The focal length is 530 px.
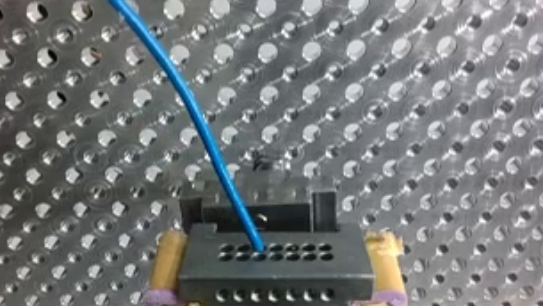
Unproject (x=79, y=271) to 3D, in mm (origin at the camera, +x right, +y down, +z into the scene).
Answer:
(-107, 66, 297)

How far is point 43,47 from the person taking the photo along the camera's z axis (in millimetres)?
245

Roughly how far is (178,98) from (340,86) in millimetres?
76

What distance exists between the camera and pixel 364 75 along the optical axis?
249 millimetres

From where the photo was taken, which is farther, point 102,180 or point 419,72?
point 102,180

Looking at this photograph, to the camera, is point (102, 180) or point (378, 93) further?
point (102, 180)

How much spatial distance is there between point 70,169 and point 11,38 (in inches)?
2.68

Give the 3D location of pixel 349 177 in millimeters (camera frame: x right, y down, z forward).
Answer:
(40, 12, 271)

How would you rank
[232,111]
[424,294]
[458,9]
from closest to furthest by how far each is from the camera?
1. [458,9]
2. [232,111]
3. [424,294]

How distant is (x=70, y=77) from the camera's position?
0.252 meters

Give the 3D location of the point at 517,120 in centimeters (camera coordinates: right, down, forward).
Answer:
(11.7, -1.6, 25.7)

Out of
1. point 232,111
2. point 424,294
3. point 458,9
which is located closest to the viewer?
point 458,9

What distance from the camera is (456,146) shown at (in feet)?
0.864

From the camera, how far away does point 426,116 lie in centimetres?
25.7

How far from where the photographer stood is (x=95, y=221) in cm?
28.4

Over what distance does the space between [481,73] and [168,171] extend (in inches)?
6.18

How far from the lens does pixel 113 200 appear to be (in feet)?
0.911

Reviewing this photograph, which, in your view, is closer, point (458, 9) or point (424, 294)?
point (458, 9)

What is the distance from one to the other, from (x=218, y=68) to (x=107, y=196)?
0.091 metres

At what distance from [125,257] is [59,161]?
64 mm

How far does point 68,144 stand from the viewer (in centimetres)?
26.6

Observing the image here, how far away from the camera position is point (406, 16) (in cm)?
23.8
